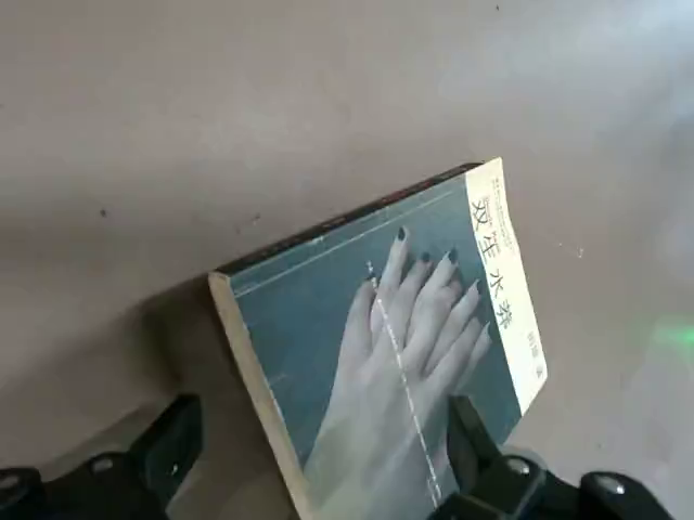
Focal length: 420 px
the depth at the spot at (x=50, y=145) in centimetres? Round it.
13 cm
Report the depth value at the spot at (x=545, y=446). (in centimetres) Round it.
35 cm
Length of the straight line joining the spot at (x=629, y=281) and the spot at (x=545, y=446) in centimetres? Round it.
25 cm
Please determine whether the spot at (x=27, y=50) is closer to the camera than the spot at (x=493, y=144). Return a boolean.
true
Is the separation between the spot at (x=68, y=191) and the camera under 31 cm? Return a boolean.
true
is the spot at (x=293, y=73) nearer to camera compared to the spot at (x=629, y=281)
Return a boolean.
true
